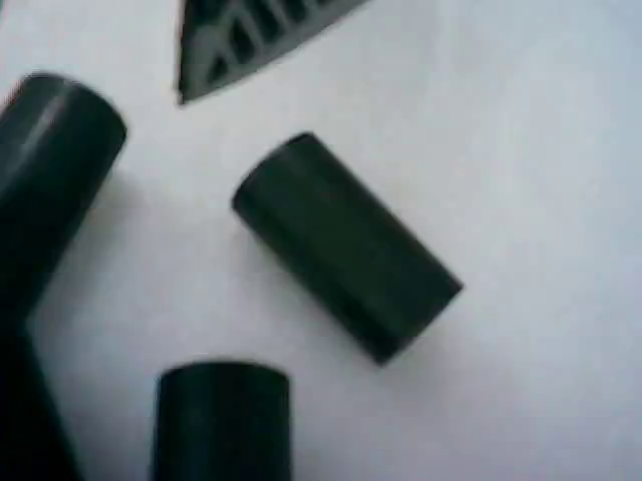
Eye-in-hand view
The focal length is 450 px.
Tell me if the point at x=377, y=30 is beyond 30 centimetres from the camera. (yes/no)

No

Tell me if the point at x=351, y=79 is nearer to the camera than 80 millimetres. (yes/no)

No

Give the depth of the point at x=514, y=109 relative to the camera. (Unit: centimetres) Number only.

15.9

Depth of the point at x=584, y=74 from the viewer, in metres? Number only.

0.154

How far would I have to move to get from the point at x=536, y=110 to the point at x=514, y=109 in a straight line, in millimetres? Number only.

8

